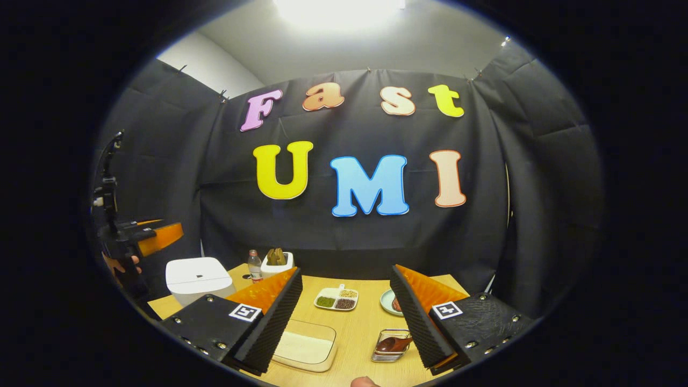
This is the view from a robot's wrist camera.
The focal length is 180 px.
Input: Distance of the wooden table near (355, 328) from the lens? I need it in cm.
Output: Depth: 37.4 centimetres.
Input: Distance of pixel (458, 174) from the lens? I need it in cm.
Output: Depth: 69.3 centimetres.
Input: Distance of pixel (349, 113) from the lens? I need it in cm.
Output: Depth: 78.0 centimetres.
